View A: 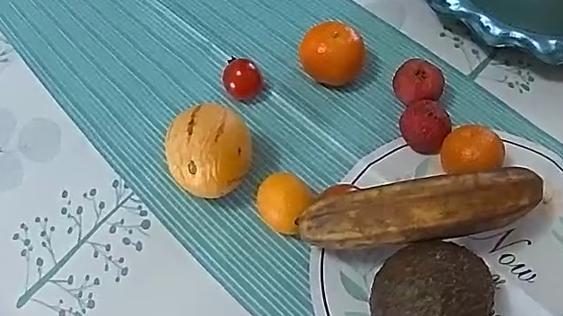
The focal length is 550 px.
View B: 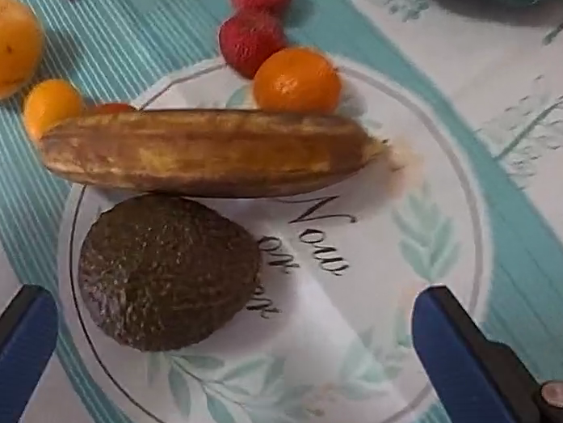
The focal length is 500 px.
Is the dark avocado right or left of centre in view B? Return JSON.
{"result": "left"}
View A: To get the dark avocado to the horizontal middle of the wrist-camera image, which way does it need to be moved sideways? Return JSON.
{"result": "left"}
